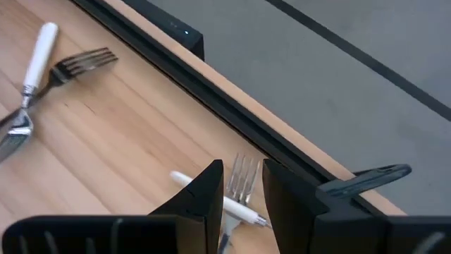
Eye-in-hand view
What is the forward (approach-axis) distance from the jaw tips to the cream-handled utensil at column 243, row 209?
approx. 72mm
What is the forward (approach-axis) distance from the jaw tips to the black frame rail at column 232, row 106?
approx. 127mm
Gripper vs the cream-handled utensil at column 243, row 209 in the camera picture: move up or move down to point straight at it?
down
